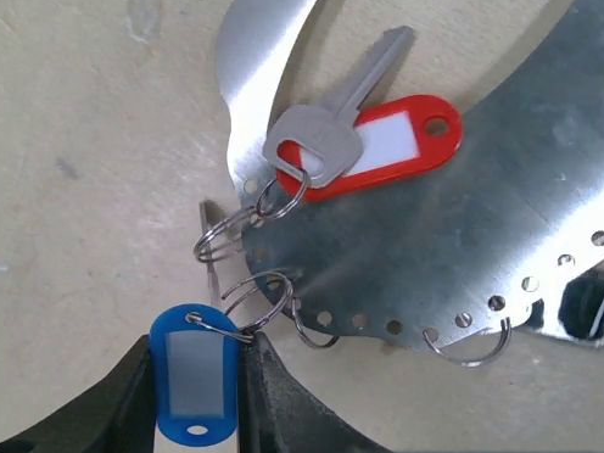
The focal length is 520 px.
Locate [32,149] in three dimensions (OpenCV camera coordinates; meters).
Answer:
(-0.099, -0.029, 0.182)

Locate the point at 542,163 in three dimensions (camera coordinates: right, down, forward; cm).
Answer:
(6.2, -1.6, 14.6)

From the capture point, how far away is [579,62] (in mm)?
144

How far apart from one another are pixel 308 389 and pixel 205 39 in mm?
118

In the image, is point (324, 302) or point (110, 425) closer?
point (110, 425)

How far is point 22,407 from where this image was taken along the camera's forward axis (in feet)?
0.66

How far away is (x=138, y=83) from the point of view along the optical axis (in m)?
0.17

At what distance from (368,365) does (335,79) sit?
8.9 centimetres

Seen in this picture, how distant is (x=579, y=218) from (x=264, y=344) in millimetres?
84

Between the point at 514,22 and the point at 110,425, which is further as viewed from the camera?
the point at 514,22

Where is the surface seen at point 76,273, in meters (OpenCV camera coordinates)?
(-0.085, 0.017, 0.186)

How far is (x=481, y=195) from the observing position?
141mm

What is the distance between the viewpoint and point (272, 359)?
0.12m

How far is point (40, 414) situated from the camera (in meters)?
0.20

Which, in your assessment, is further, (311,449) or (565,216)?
(565,216)

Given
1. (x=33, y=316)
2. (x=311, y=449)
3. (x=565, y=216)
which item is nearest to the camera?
(x=311, y=449)

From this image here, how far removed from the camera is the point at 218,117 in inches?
6.56

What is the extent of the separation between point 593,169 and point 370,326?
7.1 centimetres

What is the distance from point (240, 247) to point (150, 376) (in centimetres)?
6.7

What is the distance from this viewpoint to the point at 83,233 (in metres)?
0.18

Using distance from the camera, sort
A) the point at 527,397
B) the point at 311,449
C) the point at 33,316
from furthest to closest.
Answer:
the point at 33,316, the point at 527,397, the point at 311,449

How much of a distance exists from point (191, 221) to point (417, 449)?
105mm

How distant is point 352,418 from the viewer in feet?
0.57
